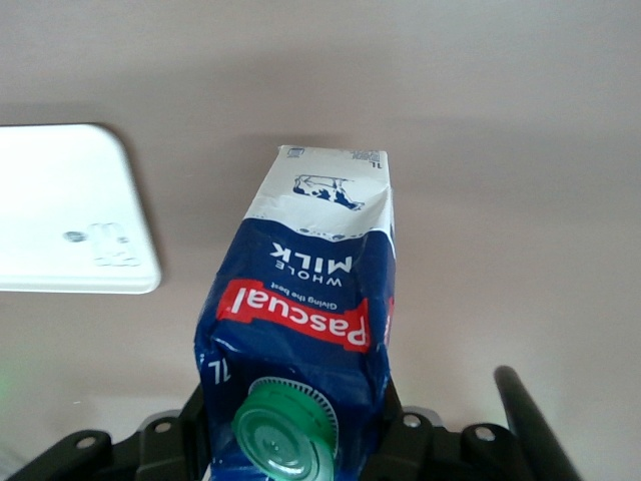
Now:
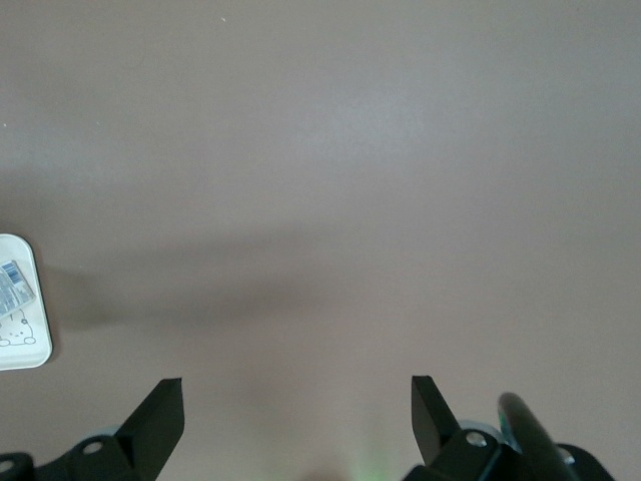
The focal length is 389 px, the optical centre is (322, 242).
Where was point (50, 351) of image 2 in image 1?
[160, 275]
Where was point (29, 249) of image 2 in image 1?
[121, 148]
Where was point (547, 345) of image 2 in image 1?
out of view
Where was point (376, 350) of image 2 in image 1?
[585, 313]
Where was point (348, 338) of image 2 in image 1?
[551, 296]
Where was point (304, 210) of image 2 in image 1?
[548, 111]
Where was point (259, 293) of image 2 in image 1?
[442, 229]
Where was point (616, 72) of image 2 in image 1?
out of view
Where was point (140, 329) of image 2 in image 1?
hidden
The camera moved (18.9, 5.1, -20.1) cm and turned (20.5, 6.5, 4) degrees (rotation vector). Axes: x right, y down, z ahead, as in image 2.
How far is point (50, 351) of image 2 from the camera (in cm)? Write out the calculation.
Match in image 1: (160, 275)
Lens distortion: small
Corrected for the turn = (160, 275) rotated by (-20.5, -6.5, -4) degrees = (91, 449)
Parallax in y = 449 - 351 = 98 px
Pixels from centre = 449 - 242 = 207 px
Depth = (focal length * move down - pixels from centre * move ahead) / parallax = (389 * 5.1 - 207 * (-20.1)) / 98 = (1983.9 - (-4160.7)) / 98 = 6144.6 / 98 = 62.7 cm
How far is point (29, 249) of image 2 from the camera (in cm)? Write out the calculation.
Match in image 1: (121, 148)
Lens distortion: small
Corrected for the turn = (121, 148) rotated by (-20.5, -6.5, -4) degrees = (63, 304)
Parallax in y = 304 - 249 = 55 px
Pixels from centre = 304 - 242 = 62 px
Depth = (focal length * move down - pixels from centre * move ahead) / parallax = (389 * 5.1 - 62 * (-20.1)) / 55 = (1983.9 - (-1246.2)) / 55 = 3230.1 / 55 = 58.7 cm
